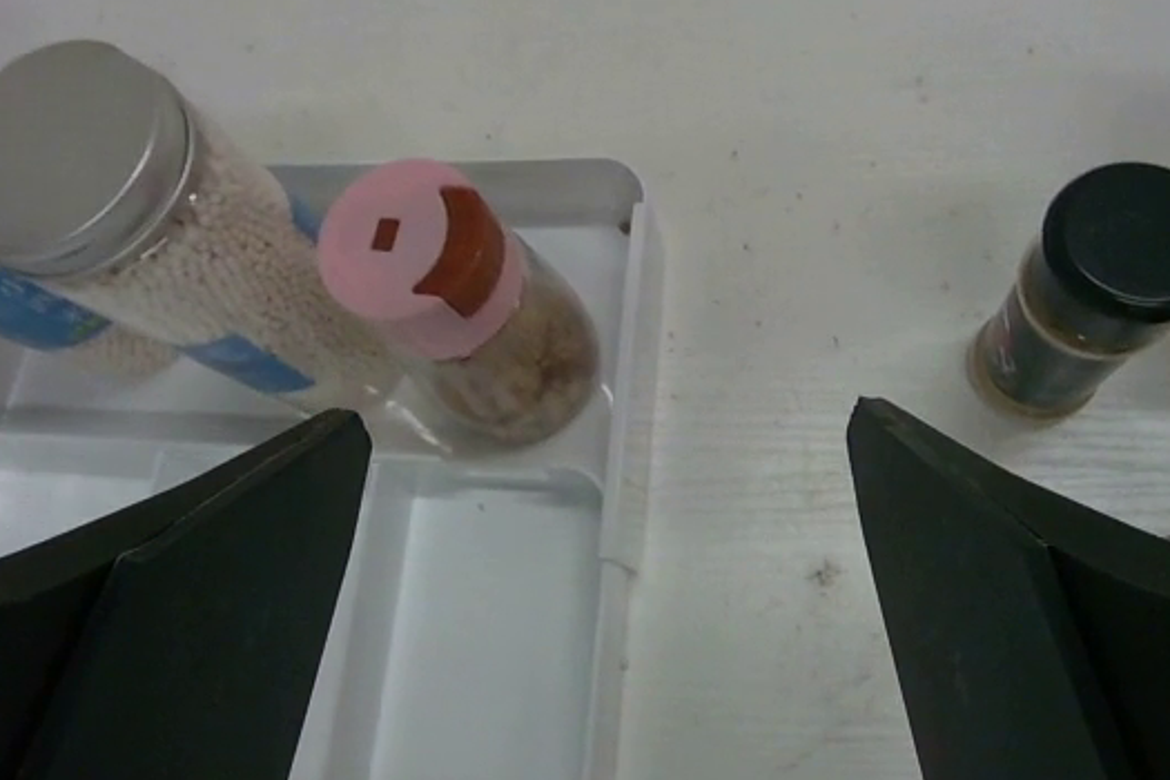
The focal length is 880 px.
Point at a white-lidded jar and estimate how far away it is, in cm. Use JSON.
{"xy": [88, 179], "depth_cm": 19.6}
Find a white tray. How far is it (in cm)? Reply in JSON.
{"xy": [464, 714], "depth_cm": 28.1}
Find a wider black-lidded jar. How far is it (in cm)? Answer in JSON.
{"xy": [1133, 252], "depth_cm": 19.9}
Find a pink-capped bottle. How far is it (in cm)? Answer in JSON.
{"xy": [493, 335], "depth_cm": 24.5}
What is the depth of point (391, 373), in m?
0.32
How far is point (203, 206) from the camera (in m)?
0.21
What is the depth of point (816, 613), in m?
0.28
